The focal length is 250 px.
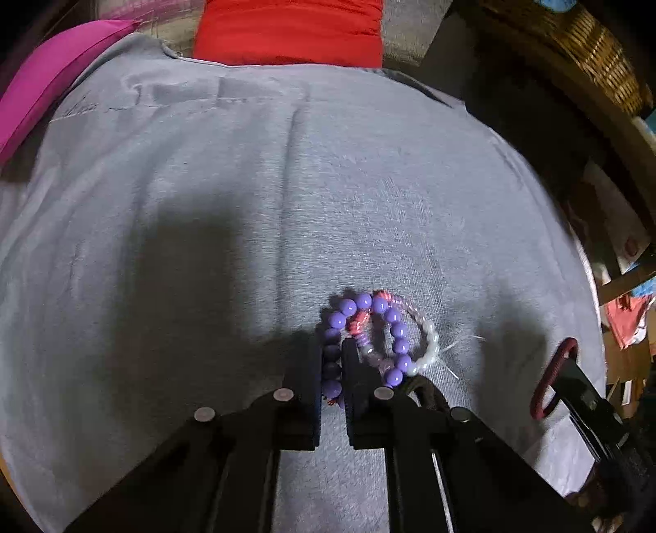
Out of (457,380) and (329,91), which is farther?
(329,91)

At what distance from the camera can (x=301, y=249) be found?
0.155m

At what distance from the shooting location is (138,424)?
0.095 metres

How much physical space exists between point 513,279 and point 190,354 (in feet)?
0.839

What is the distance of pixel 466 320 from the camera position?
0.516ft

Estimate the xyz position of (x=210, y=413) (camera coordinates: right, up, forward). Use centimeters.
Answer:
(-3.7, -4.1, 6.5)

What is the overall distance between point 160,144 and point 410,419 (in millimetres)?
271

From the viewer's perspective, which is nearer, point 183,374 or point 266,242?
point 183,374

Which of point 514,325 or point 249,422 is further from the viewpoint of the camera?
point 514,325

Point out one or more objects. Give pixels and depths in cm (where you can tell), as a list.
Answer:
- red cushion (286,30)
- wicker basket (594,57)
- small red-pink strand (358,322)
- pink cushion (44,82)
- grey cloth (230,213): 15.6 cm
- dark red ring (551,381)

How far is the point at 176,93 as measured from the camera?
19.9 centimetres

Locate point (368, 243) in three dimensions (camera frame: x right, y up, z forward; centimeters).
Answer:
(2.8, 2.6, 16.6)

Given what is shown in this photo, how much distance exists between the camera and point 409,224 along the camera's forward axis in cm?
18.0

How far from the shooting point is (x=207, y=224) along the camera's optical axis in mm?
150

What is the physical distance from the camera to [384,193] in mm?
187

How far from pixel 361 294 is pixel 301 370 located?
0.067m

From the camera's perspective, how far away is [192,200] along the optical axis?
0.155 m

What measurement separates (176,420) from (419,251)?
188 millimetres
